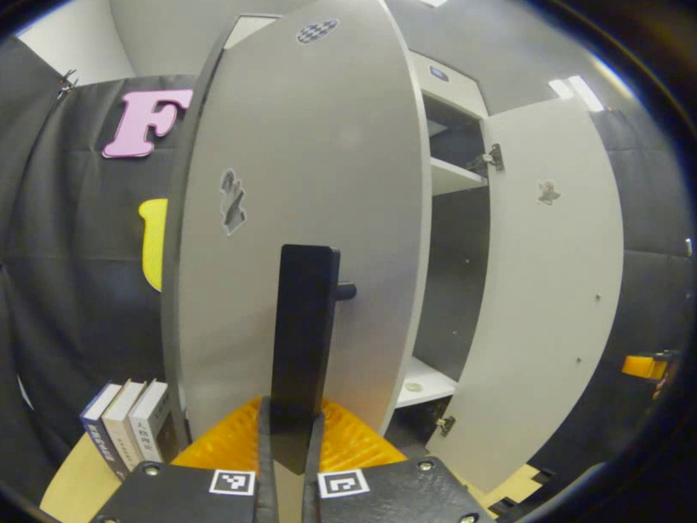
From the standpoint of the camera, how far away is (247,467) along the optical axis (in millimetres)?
68

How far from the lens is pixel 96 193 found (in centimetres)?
42.2

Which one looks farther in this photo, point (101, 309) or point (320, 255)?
point (101, 309)

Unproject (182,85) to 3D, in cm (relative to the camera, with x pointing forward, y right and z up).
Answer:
(48.7, -40.5, 56.0)

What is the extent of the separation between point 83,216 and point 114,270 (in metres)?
0.183

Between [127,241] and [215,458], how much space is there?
2.068 feet

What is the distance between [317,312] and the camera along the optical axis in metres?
0.117

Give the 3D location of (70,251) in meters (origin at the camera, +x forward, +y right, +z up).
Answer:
(0.390, -0.645, 0.039)

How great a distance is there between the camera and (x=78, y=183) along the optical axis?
0.389 meters

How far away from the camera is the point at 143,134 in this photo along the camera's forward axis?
464mm

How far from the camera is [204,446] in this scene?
0.238 ft

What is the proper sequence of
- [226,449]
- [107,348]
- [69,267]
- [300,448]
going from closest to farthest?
[226,449], [300,448], [69,267], [107,348]

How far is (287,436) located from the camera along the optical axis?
120 millimetres

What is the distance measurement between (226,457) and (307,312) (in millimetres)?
80

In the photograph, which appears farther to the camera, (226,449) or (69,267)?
(69,267)

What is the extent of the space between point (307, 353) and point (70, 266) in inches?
27.12

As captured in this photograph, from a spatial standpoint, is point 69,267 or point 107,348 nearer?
point 69,267

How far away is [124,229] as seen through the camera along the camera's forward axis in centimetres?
47.0

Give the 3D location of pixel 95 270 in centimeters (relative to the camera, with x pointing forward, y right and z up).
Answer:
(43.3, -58.1, -1.9)

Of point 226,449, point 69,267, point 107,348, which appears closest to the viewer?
point 226,449

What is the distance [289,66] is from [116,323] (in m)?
0.692

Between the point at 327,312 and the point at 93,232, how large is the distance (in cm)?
66.4

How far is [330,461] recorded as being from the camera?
0.080 meters
